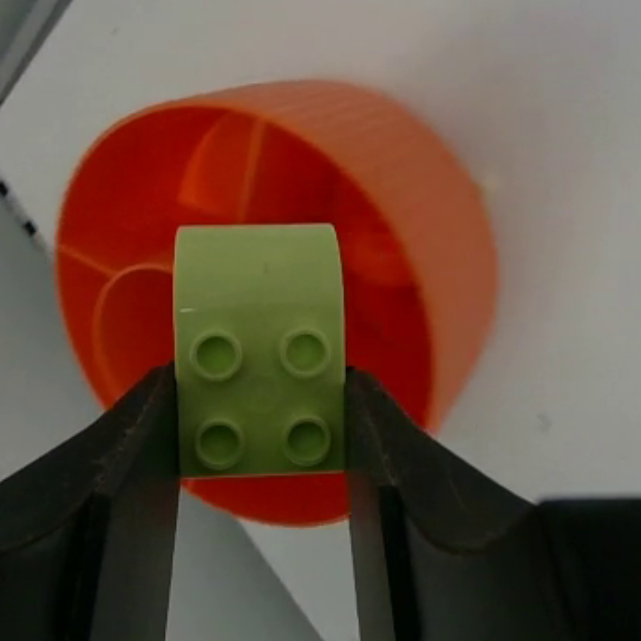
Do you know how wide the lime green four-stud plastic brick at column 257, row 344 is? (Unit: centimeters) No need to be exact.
Roughly 3 centimeters.
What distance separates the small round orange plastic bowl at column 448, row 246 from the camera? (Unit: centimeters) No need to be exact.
Roughly 22 centimeters.
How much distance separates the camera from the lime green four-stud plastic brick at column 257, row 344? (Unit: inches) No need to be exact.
Roughly 5 inches.
